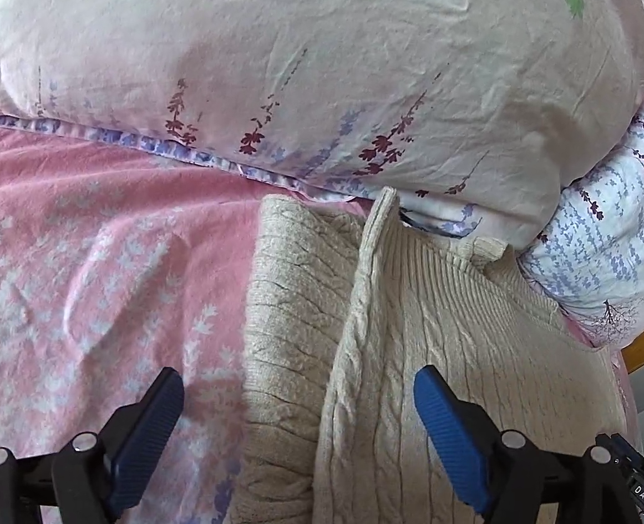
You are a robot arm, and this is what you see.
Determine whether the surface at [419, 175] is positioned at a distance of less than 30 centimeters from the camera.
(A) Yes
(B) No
A
